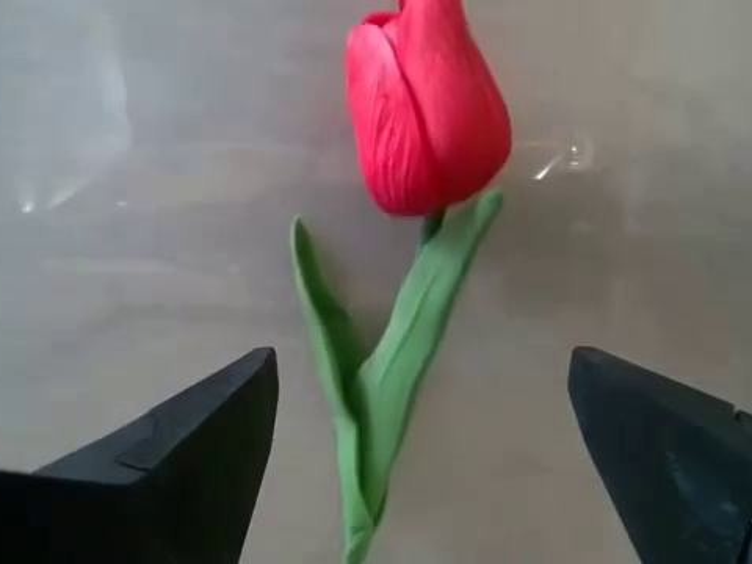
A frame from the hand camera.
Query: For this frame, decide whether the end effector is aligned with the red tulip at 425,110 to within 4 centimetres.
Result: Nope.
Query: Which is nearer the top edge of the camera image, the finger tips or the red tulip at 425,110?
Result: The red tulip at 425,110.
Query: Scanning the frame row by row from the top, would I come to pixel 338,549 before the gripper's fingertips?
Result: Nope.
